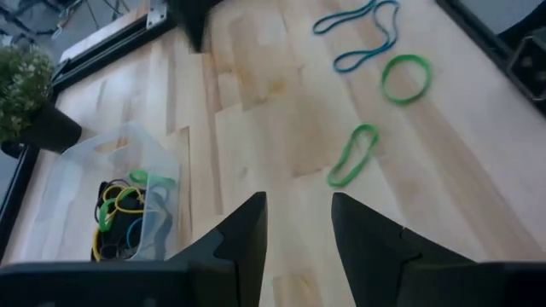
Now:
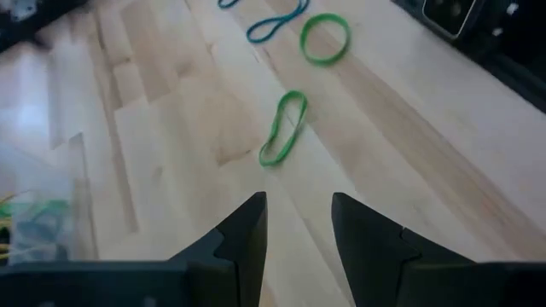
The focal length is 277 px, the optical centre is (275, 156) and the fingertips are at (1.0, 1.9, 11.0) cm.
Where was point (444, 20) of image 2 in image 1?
[529, 82]
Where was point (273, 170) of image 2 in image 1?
[337, 190]
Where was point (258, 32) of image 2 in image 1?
[344, 63]
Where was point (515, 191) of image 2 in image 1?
out of view
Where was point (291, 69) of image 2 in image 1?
[368, 102]
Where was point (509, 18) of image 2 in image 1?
out of view
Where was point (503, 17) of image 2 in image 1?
out of view
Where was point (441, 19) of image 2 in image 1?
[525, 79]
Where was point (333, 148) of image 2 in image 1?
[394, 184]
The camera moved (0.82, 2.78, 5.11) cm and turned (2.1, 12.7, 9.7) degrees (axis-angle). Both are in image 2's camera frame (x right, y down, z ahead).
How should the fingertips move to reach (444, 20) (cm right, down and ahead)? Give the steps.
Same point in image 1: (529, 82)
Lens distortion: small
With the camera's turn undone = (529, 82) rotated by (-2.1, -12.7, -9.7) degrees = (420, 72)
Parallax in y = 72 − 20 = 52 px
Pixels from centre = 72 − 156 = -84 px
Depth = (focal length × move down − pixels from centre × move ahead) ÷ parallax = (277 × 2.78 − (-84) × 5.11) ÷ 52 = (770.06 − (-429.24)) ÷ 52 = 1199.3 ÷ 52 = 23.1 cm
Right of the camera ≈ 14.3 cm
Down from the camera ≈ -11.4 cm
Offset = (right, down, depth) − fingertips = (14.3, -11.4, 23.1) − (1.0, 1.9, 11.0) = (13.3, -13.3, 12.1) cm
Between the fingers? no
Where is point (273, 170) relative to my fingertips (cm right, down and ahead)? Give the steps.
Same point in image 1: (337, 190)
Lens distortion: small
With the camera's turn undone = (337, 190) rotated by (-2.1, -12.7, -9.7) degrees = (281, 194)
Parallax in y = 194 − 170 = 24 px
Pixels from centre = 194 − 156 = 38 px
Depth = (focal length × move down − pixels from centre × move ahead) ÷ parallax = (277 × 2.78 − 38 × 5.11) ÷ 24 = (770.06 − 194.18) ÷ 24 = 575.88 ÷ 24 = 24.0 cm
Right of the camera = (x − centre x) × depth ÷ focal length = (273 − 275) × 24.0 ÷ 277 = -0.2 cm
Down from the camera = (y − centre y) × depth ÷ focal length = (170 − 156) × 24.0 ÷ 277 = 1.2 cm
Offset = (right, down, depth) − fingertips = (-0.2, 1.2, 24.0) − (1.0, 1.9, 11.0) = (-1.2, -0.7, 13.0) cm
Between the fingers? no
